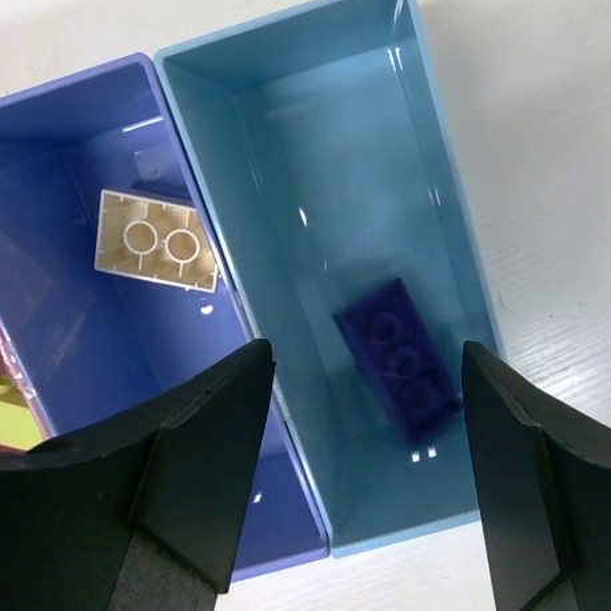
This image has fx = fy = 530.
How long is the purple brick physically? In inches, please. Answer in a sentence.
Answer: It's about 2.5 inches long.
The purple brick less wide than 2 inches? (yes/no)
Answer: yes
Q: distance between the purple brick at pixel (392, 347) and the dark blue bin at pixel (99, 340)? In inches, please. Tell me briefly.
Answer: About 4.6 inches, straight-line.
